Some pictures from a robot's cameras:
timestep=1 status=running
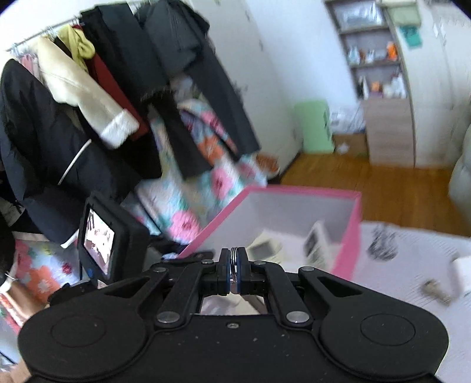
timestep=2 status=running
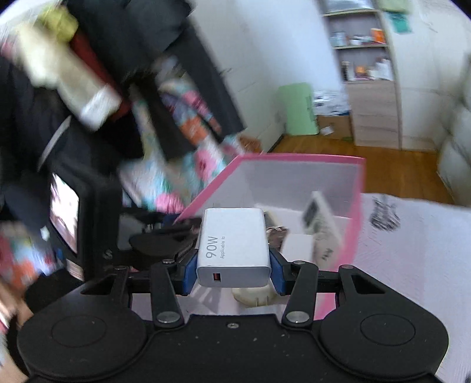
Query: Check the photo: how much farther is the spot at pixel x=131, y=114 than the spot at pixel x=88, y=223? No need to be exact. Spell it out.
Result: fifty-three centimetres
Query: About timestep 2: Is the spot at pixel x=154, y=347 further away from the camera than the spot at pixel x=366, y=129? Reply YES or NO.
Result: NO
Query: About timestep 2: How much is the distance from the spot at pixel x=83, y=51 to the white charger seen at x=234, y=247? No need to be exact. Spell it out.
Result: seventy-nine centimetres
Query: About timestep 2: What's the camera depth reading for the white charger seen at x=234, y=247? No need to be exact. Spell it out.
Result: twelve centimetres
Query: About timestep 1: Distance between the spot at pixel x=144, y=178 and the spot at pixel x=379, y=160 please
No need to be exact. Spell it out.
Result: one hundred ninety-one centimetres
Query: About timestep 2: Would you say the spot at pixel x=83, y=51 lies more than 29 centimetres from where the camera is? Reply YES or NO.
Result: YES
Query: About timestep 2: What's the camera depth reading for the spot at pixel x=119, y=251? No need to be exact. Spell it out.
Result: sixteen centimetres
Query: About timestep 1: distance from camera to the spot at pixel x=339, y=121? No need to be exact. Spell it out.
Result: one hundred eighty centimetres
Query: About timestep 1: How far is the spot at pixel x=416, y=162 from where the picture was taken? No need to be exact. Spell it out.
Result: one hundred thirty-six centimetres
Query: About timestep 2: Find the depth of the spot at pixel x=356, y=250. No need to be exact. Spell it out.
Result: twenty-six centimetres
